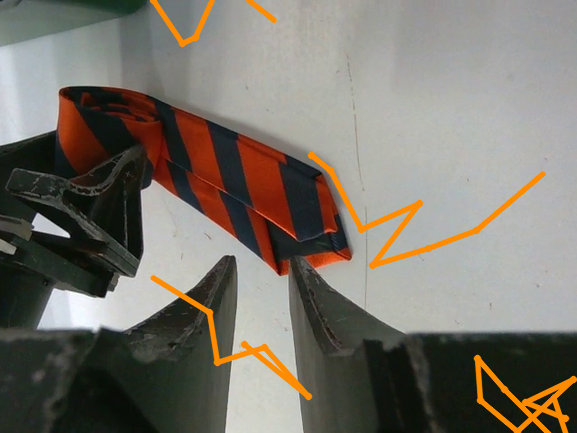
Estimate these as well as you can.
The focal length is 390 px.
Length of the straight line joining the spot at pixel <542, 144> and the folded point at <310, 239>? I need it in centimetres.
11.4
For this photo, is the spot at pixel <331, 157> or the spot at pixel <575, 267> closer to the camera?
spot at pixel <575, 267>
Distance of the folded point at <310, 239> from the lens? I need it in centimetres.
21.9
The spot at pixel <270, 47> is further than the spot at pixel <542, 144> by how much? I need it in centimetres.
5.7
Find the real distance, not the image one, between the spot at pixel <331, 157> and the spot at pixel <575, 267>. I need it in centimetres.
11.5
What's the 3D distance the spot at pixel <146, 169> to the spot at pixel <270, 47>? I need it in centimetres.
11.5
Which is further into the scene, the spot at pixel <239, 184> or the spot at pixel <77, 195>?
spot at pixel <239, 184>
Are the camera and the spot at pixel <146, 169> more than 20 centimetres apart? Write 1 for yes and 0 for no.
1
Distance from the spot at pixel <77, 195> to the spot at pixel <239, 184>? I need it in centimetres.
9.3
